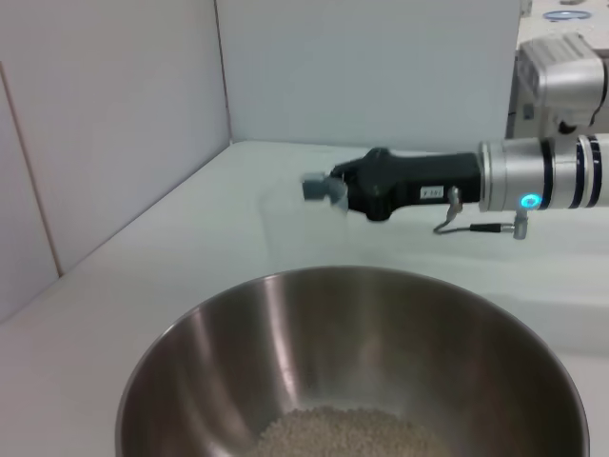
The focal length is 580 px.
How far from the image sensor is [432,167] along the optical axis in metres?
0.455

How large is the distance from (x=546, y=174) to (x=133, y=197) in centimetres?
44.3

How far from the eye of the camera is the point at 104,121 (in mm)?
605

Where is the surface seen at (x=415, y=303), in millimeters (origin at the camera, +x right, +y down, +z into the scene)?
(77, 47, 381)

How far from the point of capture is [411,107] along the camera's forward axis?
2.617ft

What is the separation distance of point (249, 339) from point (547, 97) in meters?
0.252

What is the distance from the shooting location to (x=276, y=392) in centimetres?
38.7

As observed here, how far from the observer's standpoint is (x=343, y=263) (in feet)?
1.843

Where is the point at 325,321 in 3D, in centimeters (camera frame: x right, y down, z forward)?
(1.9, 6.1, 39.4)

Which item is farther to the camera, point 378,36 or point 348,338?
point 378,36

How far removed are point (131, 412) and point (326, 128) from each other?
2.051 feet

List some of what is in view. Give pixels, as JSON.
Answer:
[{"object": "grain cup", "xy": [300, 223]}]

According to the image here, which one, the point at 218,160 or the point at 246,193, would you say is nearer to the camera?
the point at 246,193

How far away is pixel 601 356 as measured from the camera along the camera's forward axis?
16.87 inches

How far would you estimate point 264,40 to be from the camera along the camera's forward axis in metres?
0.814

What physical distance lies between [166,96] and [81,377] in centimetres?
38.7

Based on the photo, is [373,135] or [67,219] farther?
[373,135]

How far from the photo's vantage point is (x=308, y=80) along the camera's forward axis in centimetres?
82.3
